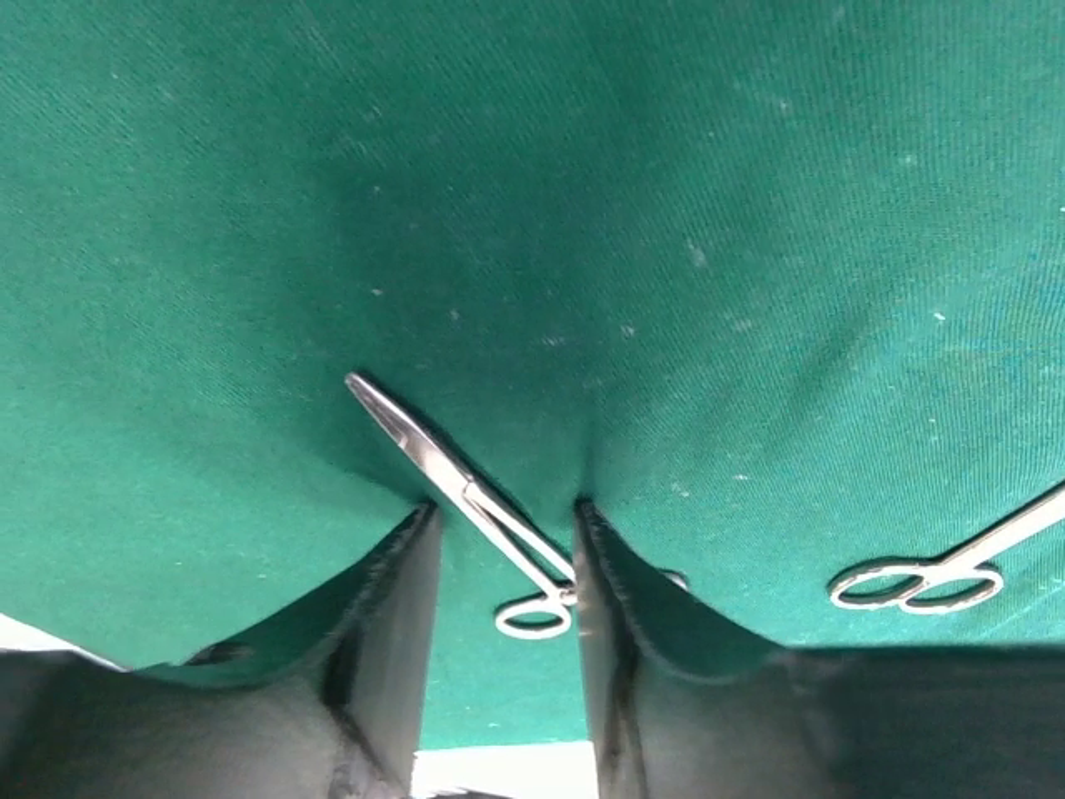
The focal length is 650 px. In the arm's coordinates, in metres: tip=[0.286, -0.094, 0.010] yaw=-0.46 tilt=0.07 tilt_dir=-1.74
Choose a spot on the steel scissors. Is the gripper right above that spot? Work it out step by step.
Steel scissors: pixel (967, 565)
Where the gripper would land: (507, 512)
Error right in the image ≈ 0.122 m
Error up in the image ≈ -0.027 m
Image right, in the arm's axes = (cos(yaw), sin(yaw)) = (cos(-0.46), sin(-0.46)) = (0.896, -0.444)
Image up, in the arm's axes = (-sin(yaw), cos(yaw)) = (0.444, 0.896)
Move = error right · image right + error up · image up = 0.122 · (0.896, -0.444) + (-0.027) · (0.444, 0.896) = (0.097, -0.078) m
Target = tip + move = (0.286, -0.094) + (0.097, -0.078) = (0.383, -0.172) m
Distance to move = √(0.097² + (-0.078)²) = 0.124 m
Lined up (within 0.02 m)? 0.124 ≥ 0.02, so no
